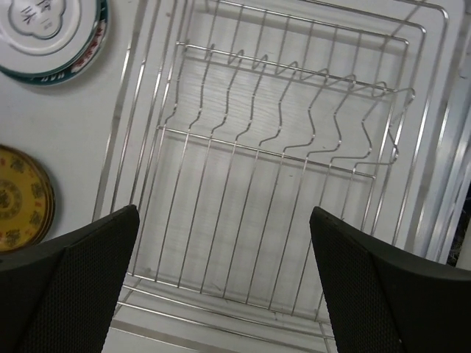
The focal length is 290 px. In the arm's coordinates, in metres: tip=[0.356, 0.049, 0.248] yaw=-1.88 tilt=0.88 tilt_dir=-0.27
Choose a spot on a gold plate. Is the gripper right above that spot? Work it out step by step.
Gold plate: pixel (26, 194)
Going straight down, the gripper lands at: (240, 192)
Offset right in the image ≈ -0.289 m
Offset up in the image ≈ -0.005 m
Image right, in the arm's axes = (cos(yaw), sin(yaw)) = (cos(-1.88), sin(-1.88)) = (-0.304, -0.953)
Image up, in the arm's axes = (-sin(yaw), cos(yaw)) = (0.953, -0.304)
Move = offset right · image right + offset up · image up = -0.289 · (-0.304, -0.953) + (-0.005) · (0.953, -0.304) = (0.083, 0.277) m
New position = tip + move = (0.356, 0.049) + (0.083, 0.277) = (0.439, 0.326) m
Length of the move = √(0.083² + 0.277²) = 0.289 m
Lined up (within 0.02 m)? 0.289 ≥ 0.02, so no
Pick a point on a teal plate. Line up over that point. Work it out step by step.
Teal plate: pixel (85, 60)
Going straight down, the gripper lands at: (240, 192)
Offset right in the image ≈ -0.200 m
Offset up in the image ≈ 0.169 m
Image right, in the arm's axes = (cos(yaw), sin(yaw)) = (cos(-1.88), sin(-1.88)) = (-0.304, -0.953)
Image up, in the arm's axes = (-sin(yaw), cos(yaw)) = (0.953, -0.304)
Move = offset right · image right + offset up · image up = -0.200 · (-0.304, -0.953) + 0.169 · (0.953, -0.304) = (0.222, 0.139) m
New position = tip + move = (0.356, 0.049) + (0.222, 0.139) = (0.578, 0.188) m
Length of the move = √(0.222² + 0.139²) = 0.262 m
Lined up before the move (within 0.02 m)? 0.262 ≥ 0.02, so no
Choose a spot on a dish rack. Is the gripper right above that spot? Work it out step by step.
Dish rack: pixel (280, 109)
Going straight down, the gripper lands at: (240, 192)
Offset right in the image ≈ 0.052 m
Offset up in the image ≈ 0.109 m
Image right, in the arm's axes = (cos(yaw), sin(yaw)) = (cos(-1.88), sin(-1.88)) = (-0.304, -0.953)
Image up, in the arm's axes = (-sin(yaw), cos(yaw)) = (0.953, -0.304)
Move = offset right · image right + offset up · image up = 0.052 · (-0.304, -0.953) + 0.109 · (0.953, -0.304) = (0.088, -0.083) m
New position = tip + move = (0.356, 0.049) + (0.088, -0.083) = (0.444, -0.034) m
Length of the move = √(0.088² + (-0.083)²) = 0.121 m
Lined up (within 0.02 m)? 0.121 ≥ 0.02, so no
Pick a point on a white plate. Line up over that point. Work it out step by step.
White plate: pixel (45, 33)
Going straight down, the gripper lands at: (240, 192)
Offset right in the image ≈ -0.256 m
Offset up in the image ≈ 0.207 m
Image right, in the arm's axes = (cos(yaw), sin(yaw)) = (cos(-1.88), sin(-1.88)) = (-0.304, -0.953)
Image up, in the arm's axes = (-sin(yaw), cos(yaw)) = (0.953, -0.304)
Move = offset right · image right + offset up · image up = -0.256 · (-0.304, -0.953) + 0.207 · (0.953, -0.304) = (0.275, 0.181) m
New position = tip + move = (0.356, 0.049) + (0.275, 0.181) = (0.631, 0.230) m
Length of the move = √(0.275² + 0.181²) = 0.329 m
Lined up before the move (within 0.02 m)? 0.329 ≥ 0.02, so no
